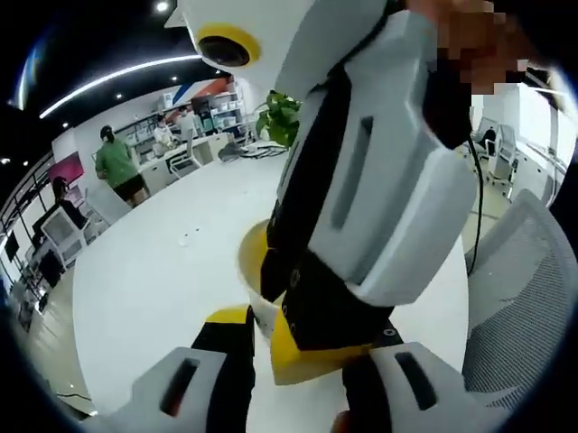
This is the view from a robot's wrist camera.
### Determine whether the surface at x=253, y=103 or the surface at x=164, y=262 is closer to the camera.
the surface at x=164, y=262

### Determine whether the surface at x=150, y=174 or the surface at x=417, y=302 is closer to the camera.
the surface at x=417, y=302

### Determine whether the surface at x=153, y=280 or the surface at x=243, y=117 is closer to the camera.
the surface at x=153, y=280

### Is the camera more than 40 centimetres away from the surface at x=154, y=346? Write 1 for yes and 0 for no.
0

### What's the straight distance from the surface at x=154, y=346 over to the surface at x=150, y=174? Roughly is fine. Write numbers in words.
two hundred seventy-one centimetres

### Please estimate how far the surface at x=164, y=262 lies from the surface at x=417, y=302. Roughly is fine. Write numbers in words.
fifty centimetres

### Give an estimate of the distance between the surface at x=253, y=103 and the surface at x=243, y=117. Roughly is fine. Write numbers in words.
sixty-nine centimetres

